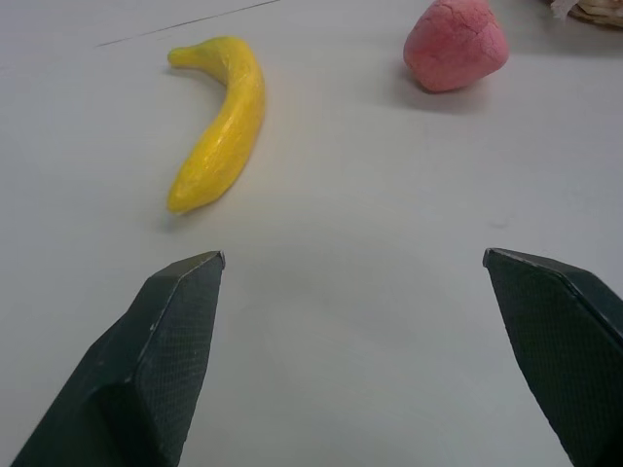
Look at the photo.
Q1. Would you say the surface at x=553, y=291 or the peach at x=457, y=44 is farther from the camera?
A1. the peach at x=457, y=44

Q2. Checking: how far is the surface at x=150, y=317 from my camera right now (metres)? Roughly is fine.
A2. 0.06 m

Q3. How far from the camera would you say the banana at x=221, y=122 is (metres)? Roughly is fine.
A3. 0.23 m

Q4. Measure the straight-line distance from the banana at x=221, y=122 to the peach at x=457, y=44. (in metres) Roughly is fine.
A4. 0.15 m

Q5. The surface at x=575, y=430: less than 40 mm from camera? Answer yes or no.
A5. no

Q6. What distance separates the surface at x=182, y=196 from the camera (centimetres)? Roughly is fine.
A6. 21 cm

